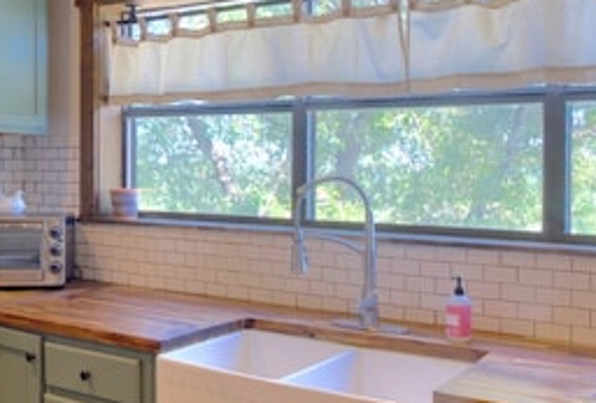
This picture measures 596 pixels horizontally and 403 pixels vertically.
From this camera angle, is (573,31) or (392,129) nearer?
(573,31)

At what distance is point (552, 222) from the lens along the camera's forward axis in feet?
7.26

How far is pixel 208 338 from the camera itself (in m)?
2.22

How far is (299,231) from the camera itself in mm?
2267

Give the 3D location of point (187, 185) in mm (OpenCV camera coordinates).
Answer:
(-438, -64, 3004)

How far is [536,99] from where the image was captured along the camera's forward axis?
2.24 metres

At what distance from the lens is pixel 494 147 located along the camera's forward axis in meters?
2.33

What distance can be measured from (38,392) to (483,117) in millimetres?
1601

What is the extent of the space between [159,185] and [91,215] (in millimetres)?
312

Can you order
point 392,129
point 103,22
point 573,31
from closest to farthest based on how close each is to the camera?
point 573,31 < point 392,129 < point 103,22

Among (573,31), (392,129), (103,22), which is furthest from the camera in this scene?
(103,22)

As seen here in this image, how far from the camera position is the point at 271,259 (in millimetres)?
2634

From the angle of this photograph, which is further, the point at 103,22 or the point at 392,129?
the point at 103,22

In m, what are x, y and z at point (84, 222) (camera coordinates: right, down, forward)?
(-0.88, 0.09, 3.12)

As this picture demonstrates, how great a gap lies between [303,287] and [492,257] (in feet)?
2.18

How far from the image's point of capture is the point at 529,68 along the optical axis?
2.14 metres

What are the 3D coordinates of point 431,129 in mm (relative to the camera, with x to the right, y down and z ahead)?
(434, -233, 2449)

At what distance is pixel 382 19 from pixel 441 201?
61cm

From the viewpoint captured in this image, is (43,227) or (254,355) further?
(43,227)

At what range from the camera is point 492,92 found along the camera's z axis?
230cm

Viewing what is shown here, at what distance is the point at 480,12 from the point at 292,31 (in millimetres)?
665

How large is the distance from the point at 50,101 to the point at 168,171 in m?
0.64

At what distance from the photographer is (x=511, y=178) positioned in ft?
7.54
